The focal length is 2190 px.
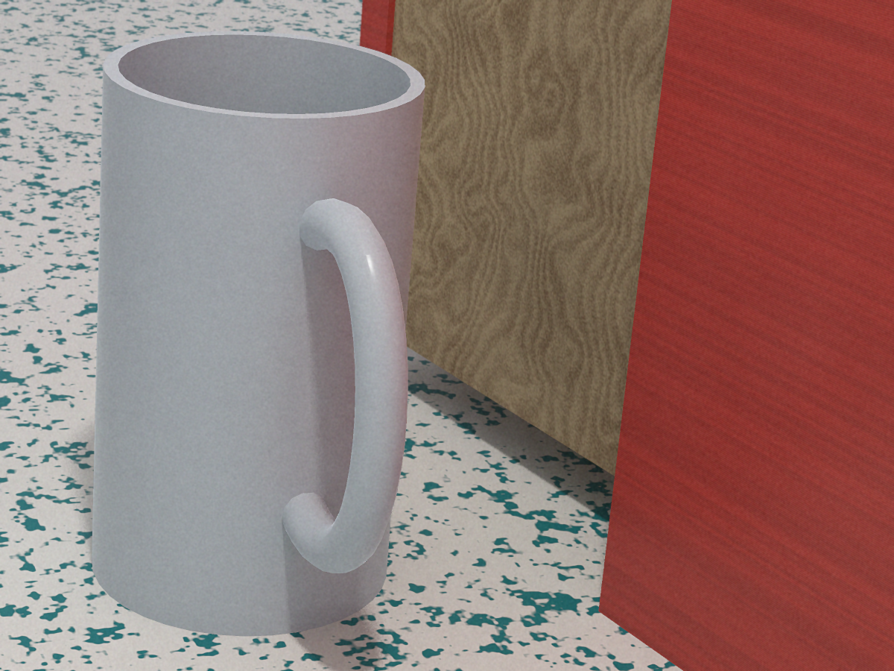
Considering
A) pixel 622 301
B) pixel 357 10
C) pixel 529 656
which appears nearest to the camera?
pixel 529 656

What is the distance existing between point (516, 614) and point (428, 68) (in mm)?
148

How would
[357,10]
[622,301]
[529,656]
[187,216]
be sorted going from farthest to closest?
[357,10] > [622,301] > [529,656] > [187,216]

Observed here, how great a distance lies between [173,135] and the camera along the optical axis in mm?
426

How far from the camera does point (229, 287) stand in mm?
434

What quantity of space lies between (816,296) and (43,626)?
0.175m

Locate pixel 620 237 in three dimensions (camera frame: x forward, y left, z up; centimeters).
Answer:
(49.9, -4.0, 2.2)

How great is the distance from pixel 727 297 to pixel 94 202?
0.329 metres

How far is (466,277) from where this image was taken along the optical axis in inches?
21.72

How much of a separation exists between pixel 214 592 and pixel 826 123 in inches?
6.30

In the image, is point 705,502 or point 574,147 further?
point 574,147

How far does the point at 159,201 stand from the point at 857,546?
151 millimetres

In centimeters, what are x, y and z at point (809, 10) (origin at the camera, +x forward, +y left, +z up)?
(40.4, -6.7, 6.0)

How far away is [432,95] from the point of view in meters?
0.552

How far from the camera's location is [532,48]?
1.691 ft

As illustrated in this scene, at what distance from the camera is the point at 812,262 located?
1.357 feet

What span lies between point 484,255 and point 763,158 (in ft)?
0.442

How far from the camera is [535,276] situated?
0.528 meters

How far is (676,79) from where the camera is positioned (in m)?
0.437

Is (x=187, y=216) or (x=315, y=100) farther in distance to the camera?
(x=315, y=100)

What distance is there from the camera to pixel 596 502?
537 mm

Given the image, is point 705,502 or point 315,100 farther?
point 315,100

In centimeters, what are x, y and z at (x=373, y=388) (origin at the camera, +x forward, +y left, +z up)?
(41.0, 1.4, -1.0)
